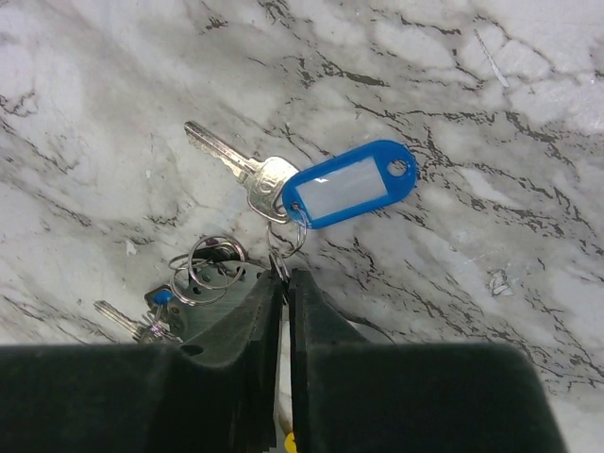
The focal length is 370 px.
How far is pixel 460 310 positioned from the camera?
140 millimetres

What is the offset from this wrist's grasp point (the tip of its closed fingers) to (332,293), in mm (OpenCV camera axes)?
(17, 7, 5)

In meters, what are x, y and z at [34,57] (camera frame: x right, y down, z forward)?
(-0.108, -0.069, 0.146)

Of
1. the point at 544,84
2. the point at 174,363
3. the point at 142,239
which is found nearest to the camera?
the point at 174,363

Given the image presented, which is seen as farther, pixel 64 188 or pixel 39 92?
pixel 64 188

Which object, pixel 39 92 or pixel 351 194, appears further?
pixel 39 92

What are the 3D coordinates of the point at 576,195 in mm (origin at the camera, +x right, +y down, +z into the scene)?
(82, -10, 111)

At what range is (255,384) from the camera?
7.6 cm

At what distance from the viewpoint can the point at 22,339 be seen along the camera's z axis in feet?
0.83

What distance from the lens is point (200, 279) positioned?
169 millimetres

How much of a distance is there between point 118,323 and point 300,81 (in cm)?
17.1

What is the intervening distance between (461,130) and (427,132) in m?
0.01

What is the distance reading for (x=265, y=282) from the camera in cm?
12.2

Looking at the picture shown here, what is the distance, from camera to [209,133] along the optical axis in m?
0.14

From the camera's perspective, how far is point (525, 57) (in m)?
0.10

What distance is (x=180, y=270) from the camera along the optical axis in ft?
0.57

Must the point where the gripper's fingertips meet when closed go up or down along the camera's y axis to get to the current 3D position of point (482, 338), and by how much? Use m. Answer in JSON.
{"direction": "down", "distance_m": 0.023}

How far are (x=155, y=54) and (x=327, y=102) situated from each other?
65 mm

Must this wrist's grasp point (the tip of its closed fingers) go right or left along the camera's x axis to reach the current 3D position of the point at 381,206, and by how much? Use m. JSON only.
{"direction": "right", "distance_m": 0.032}

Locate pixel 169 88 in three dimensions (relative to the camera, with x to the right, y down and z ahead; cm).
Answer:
(-5.0, -5.2, 13.5)

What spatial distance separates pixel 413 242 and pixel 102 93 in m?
0.13

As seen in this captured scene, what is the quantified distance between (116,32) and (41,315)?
0.19 meters

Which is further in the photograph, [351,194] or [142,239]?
[142,239]

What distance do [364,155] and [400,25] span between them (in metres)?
0.04

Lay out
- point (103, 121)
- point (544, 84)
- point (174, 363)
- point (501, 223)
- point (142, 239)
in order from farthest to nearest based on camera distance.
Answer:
point (142, 239)
point (103, 121)
point (501, 223)
point (544, 84)
point (174, 363)

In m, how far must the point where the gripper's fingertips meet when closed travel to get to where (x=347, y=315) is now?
0.03

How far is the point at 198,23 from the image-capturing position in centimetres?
12.1
